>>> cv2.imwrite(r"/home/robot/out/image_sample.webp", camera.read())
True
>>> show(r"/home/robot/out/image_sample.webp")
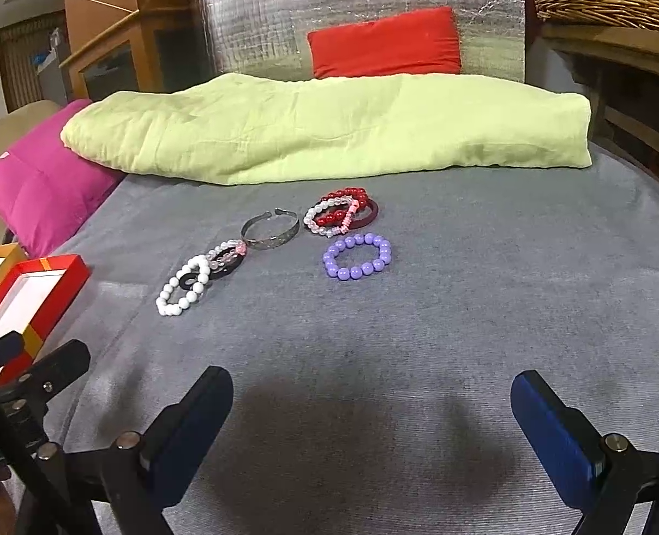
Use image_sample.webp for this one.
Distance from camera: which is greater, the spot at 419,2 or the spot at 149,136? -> the spot at 419,2
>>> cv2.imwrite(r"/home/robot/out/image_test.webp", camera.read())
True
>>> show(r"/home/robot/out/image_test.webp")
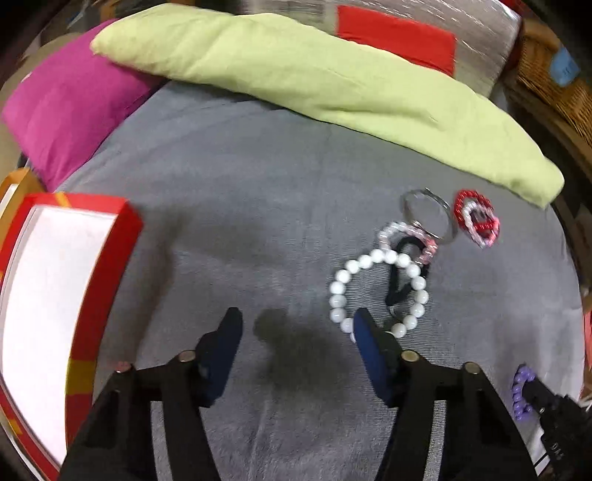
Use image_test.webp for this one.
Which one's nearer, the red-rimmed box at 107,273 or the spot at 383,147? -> the red-rimmed box at 107,273
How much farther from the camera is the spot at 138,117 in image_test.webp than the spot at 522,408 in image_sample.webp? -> 13 cm
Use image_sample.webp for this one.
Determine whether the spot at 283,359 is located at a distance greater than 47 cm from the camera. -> no
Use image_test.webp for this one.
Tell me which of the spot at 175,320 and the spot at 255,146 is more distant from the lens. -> the spot at 255,146
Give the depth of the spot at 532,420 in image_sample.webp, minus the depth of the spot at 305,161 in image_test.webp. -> -12 cm
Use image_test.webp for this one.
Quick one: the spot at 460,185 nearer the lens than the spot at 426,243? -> no
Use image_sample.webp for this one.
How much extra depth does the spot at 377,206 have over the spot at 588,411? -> about 19 cm
